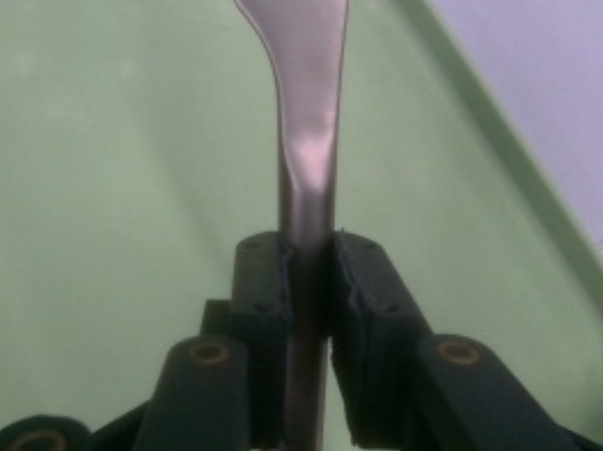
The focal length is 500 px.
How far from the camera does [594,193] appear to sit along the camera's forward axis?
0.639 ft

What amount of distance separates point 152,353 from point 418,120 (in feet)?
0.43

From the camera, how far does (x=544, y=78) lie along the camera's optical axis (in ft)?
0.67

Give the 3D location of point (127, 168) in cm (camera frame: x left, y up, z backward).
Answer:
(6.7, 2.2, -18.7)

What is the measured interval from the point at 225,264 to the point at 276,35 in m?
0.11

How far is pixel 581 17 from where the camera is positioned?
209mm

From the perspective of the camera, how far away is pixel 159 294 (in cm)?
18.0

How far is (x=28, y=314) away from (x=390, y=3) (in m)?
0.18

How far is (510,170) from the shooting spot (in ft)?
0.62

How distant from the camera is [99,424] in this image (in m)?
0.17

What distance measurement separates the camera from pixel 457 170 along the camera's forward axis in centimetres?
19.1

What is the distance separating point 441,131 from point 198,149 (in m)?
0.09

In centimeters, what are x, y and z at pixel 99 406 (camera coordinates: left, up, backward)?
(7.3, -6.6, -17.3)

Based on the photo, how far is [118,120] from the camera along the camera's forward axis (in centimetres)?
19.0

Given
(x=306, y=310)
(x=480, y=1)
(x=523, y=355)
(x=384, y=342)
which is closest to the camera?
(x=384, y=342)

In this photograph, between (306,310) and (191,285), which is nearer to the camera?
(306,310)

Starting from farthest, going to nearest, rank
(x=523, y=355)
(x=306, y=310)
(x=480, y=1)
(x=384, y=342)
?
1. (x=480, y=1)
2. (x=523, y=355)
3. (x=306, y=310)
4. (x=384, y=342)

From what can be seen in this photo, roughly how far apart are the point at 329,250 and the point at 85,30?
0.16m

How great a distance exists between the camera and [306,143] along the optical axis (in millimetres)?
87

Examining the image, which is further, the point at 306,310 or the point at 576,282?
the point at 576,282

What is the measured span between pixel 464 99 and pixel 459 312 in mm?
80

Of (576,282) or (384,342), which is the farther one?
(576,282)

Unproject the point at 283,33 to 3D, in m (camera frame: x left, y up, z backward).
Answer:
(0.003, 0.033, -0.085)
